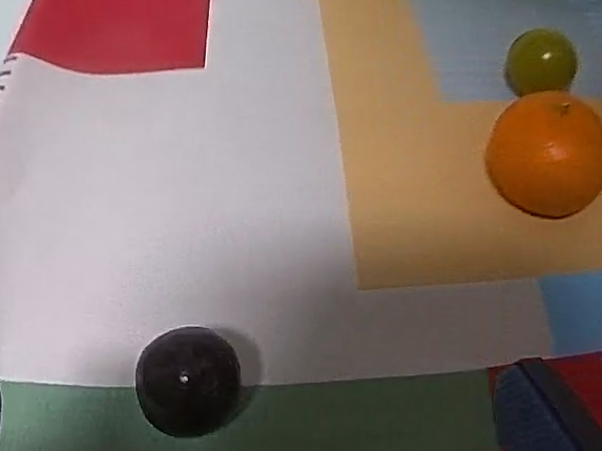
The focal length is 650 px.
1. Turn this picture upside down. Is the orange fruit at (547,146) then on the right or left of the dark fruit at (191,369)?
Left.
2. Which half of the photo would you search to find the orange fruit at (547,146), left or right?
Right.
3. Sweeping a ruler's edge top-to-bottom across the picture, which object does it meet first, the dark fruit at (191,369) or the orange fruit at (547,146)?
The orange fruit.
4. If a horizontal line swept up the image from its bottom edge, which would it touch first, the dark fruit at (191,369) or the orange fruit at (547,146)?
The dark fruit.
